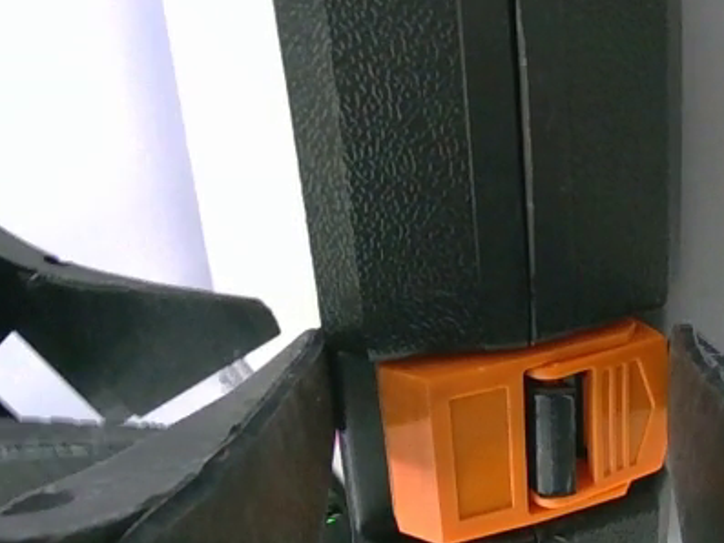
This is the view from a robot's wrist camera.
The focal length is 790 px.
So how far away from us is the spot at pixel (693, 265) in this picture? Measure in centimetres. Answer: ~19.7 centimetres
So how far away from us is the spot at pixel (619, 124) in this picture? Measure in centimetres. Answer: ~13.3 centimetres
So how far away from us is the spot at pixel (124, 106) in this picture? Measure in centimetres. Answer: ~68.1 centimetres
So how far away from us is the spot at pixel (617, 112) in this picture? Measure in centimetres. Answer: ~13.2 centimetres
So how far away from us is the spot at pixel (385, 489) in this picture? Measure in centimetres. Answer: ~15.2 centimetres
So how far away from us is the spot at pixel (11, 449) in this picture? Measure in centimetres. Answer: ~22.0 centimetres
